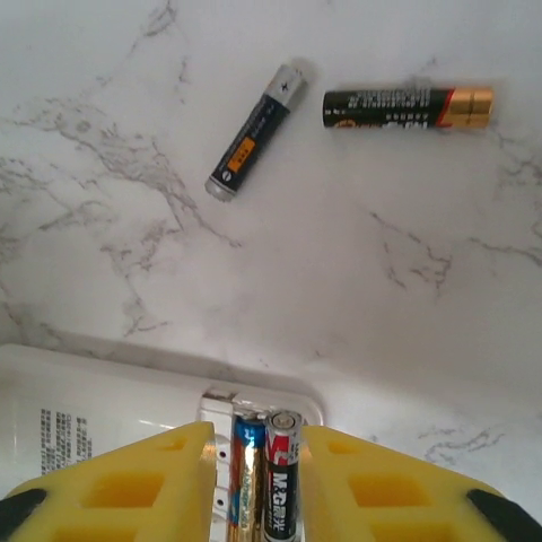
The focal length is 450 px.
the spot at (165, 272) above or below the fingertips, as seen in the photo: above
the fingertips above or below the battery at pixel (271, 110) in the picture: below
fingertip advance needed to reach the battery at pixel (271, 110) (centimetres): 6.6
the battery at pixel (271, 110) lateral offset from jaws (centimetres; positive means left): -0.3
